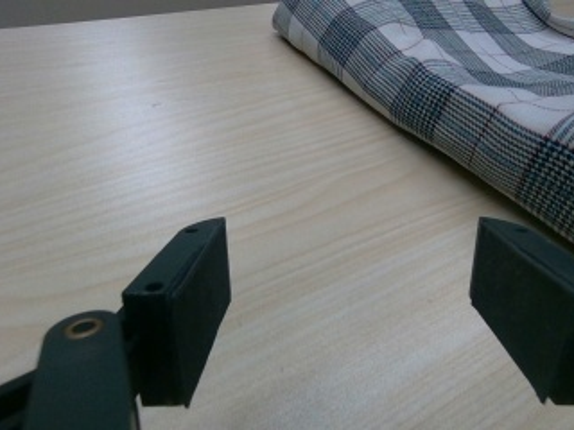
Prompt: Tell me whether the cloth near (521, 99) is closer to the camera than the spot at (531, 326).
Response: Nope.

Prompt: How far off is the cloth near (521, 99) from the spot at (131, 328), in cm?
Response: About 19.9 cm, straight-line.

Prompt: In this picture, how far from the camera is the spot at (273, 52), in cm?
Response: 34.1 cm or so.

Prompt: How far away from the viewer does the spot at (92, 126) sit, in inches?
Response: The spot at (92, 126) sits about 9.8 in away.

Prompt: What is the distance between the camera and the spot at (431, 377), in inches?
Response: 5.1 in.

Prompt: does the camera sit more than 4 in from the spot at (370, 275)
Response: Yep.

